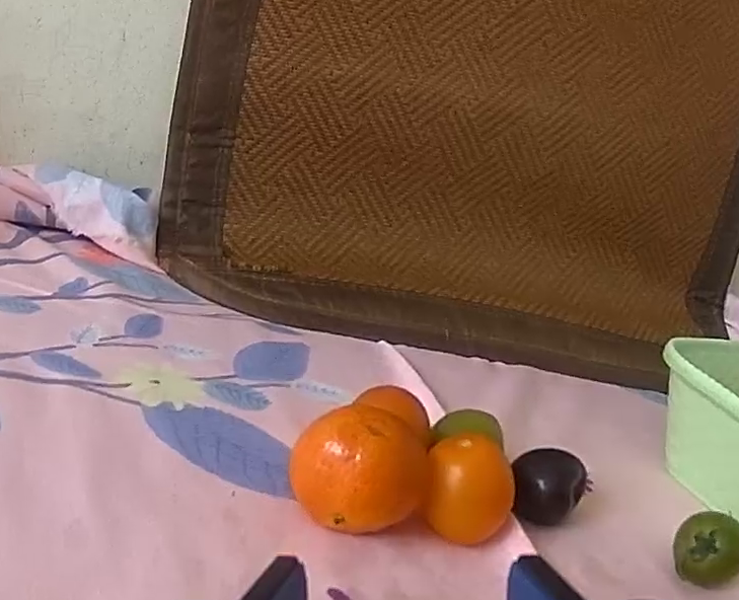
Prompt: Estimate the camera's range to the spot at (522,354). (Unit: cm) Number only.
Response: 41.1

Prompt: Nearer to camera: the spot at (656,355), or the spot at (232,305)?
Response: spot at (232,305)

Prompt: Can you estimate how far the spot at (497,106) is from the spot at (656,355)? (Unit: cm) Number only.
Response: 18.4

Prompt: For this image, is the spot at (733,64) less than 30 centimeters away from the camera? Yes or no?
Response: No

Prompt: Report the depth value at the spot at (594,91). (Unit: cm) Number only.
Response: 44.3

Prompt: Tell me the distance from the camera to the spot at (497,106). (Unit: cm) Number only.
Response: 43.6

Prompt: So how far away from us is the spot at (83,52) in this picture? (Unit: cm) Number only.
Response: 39.3

